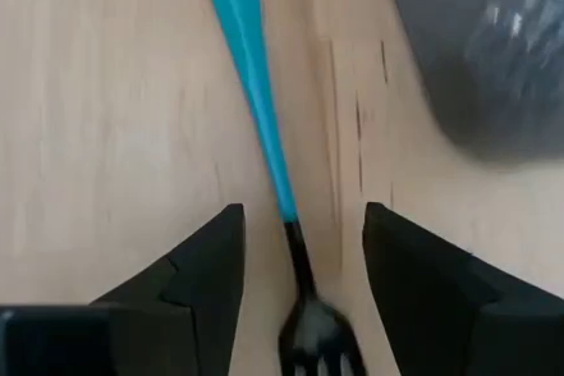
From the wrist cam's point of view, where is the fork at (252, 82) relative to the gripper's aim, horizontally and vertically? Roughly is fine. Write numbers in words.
Left by two centimetres / up by three centimetres
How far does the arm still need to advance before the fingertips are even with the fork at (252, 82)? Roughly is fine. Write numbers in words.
Three centimetres
